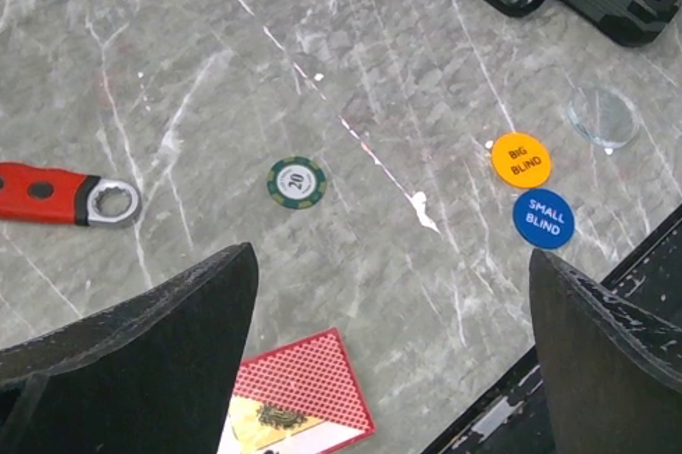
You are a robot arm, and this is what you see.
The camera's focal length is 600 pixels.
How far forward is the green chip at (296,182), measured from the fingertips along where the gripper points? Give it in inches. 7.4
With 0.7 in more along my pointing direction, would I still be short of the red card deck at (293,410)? Yep.
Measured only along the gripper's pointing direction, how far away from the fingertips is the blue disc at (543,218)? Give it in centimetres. 18.9
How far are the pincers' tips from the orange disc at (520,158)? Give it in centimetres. 33.6
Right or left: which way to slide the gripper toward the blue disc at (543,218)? right
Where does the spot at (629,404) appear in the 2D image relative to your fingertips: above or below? Below.
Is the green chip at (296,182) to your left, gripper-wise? Yep.
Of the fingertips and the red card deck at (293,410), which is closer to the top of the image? The fingertips.
